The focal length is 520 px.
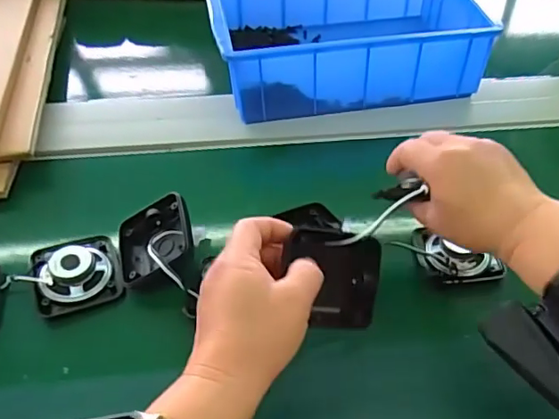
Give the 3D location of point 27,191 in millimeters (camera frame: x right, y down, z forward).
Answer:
(-255, -17, 569)

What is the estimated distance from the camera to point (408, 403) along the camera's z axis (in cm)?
40.4

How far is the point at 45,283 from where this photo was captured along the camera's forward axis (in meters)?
0.443

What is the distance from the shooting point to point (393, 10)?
28.05 inches

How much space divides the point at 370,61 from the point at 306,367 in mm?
317

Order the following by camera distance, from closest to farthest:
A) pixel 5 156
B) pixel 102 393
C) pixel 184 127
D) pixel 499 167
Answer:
1. pixel 499 167
2. pixel 102 393
3. pixel 5 156
4. pixel 184 127

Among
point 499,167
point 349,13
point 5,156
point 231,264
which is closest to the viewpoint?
point 231,264

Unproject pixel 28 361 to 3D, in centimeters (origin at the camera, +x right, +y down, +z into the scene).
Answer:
(-18.9, 11.6, 41.2)

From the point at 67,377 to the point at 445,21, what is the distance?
577 millimetres

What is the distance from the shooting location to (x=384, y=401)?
40.9 centimetres

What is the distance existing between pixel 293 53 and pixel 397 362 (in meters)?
0.311

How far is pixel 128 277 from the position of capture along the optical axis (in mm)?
437

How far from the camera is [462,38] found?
0.542 m

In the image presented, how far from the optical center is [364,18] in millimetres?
712

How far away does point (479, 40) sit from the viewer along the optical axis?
0.545m

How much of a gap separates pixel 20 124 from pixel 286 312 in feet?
1.267

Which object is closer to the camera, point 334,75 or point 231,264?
point 231,264

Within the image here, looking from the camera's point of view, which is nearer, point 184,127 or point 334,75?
point 334,75

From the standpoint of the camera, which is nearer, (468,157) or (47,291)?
(468,157)

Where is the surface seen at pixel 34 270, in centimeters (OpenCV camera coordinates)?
(-19.9, 5.1, 45.0)

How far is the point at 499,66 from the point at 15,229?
2.220 ft

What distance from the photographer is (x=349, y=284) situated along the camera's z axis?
0.373m

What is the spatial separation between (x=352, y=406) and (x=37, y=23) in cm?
58.2
